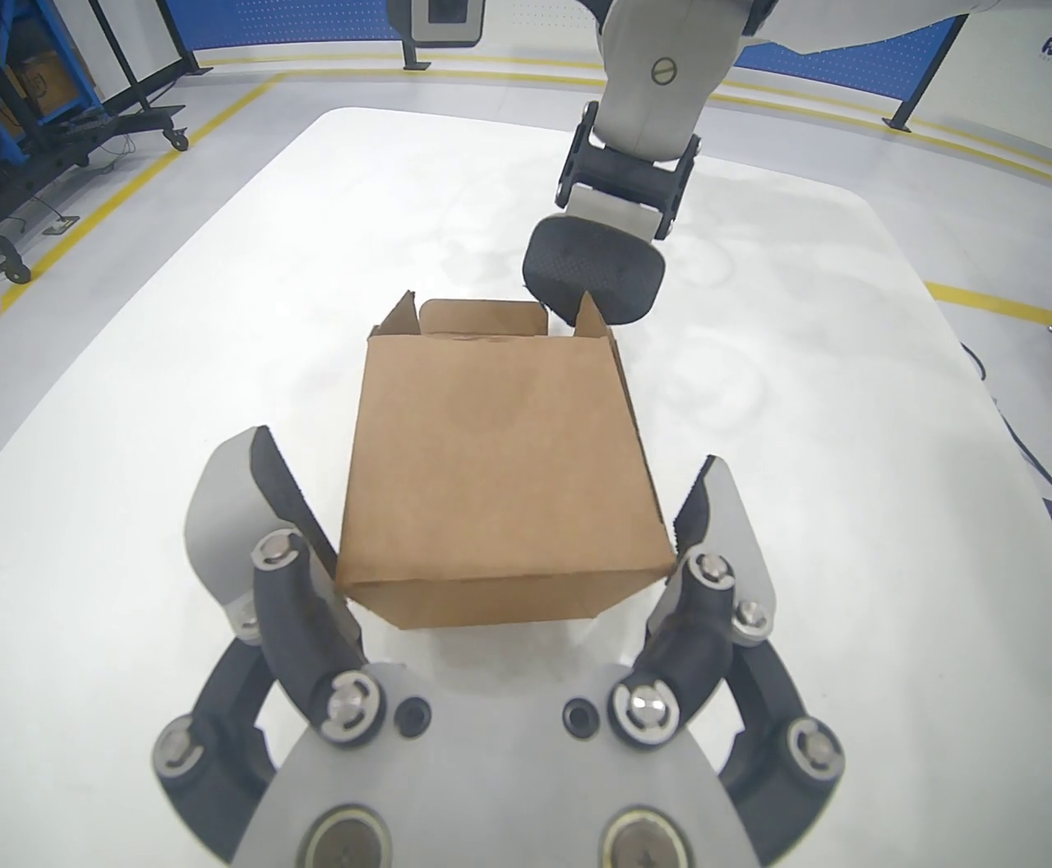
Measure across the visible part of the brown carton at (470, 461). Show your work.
Physical span ~ 7.5 cm
Edge pixels: (352, 459), (645, 464)
Apparent span = sqrt((645 - 352)**2 + (464 - 459)**2) = 293 px
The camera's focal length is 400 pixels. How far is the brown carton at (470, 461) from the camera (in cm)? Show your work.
Distance from the camera = focal length * physical span / apparent span = 400 * 7.5 / 293 = 10.2 cm
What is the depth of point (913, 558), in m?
0.183
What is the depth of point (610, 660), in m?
0.153
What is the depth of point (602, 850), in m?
0.045
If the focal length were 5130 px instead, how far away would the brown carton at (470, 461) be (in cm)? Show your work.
Distance from the camera = focal length * physical span / apparent span = 5130 * 7.5 / 293 = 131.3 cm
